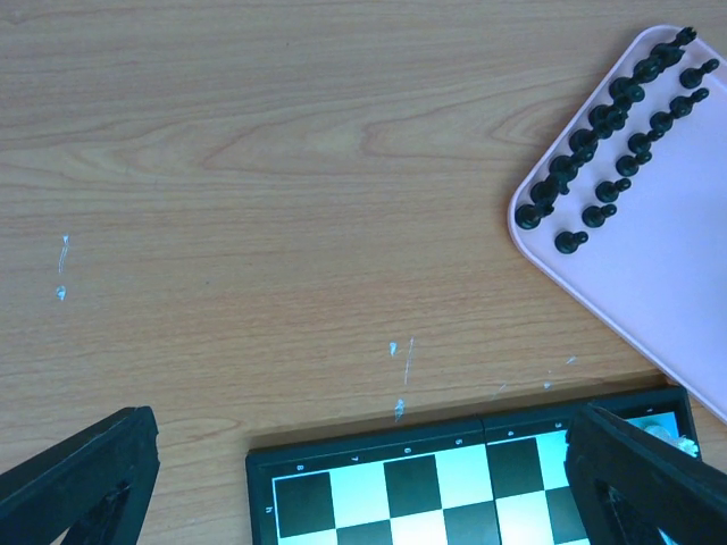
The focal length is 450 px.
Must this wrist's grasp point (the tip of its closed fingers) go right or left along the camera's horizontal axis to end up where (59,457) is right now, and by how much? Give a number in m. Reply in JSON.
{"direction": "left", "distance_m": 0.047}

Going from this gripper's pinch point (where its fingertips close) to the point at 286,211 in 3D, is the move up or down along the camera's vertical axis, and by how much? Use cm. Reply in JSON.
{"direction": "up", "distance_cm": 7.5}

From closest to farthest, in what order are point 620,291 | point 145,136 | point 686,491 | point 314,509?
point 686,491 < point 314,509 < point 145,136 < point 620,291

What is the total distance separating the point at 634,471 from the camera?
2.87 inches

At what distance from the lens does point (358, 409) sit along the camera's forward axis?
276 mm

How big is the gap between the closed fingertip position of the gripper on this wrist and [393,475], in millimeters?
183

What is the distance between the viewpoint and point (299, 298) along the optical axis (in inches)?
11.09

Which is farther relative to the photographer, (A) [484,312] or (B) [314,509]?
(A) [484,312]

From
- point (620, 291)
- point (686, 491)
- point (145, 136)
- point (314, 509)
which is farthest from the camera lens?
point (620, 291)

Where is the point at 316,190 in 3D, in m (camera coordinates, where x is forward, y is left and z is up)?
(0.293, 0.028, 0.056)

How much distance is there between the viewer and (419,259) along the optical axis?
29.4 centimetres

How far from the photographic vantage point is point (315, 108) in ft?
0.986

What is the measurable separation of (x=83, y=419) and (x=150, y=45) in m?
0.241

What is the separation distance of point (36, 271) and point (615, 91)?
0.408m

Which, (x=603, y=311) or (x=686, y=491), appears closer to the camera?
(x=686, y=491)

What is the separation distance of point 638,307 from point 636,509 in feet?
0.907

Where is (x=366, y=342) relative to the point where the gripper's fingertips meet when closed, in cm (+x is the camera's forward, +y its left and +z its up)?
(18.7, -0.4, -0.8)

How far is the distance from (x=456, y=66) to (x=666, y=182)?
0.175 metres

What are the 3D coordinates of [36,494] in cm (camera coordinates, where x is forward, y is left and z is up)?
(6.1, 4.4, -3.0)

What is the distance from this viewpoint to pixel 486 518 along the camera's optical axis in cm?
26.0

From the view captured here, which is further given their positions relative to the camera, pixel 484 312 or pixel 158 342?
pixel 484 312

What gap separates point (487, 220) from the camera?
303 millimetres

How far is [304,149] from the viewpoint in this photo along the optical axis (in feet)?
0.970

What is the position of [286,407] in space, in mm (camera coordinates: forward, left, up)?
(271, 44, -81)

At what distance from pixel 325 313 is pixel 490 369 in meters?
0.113

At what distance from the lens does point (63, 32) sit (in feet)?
0.945

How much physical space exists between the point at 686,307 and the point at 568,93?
6.88 inches
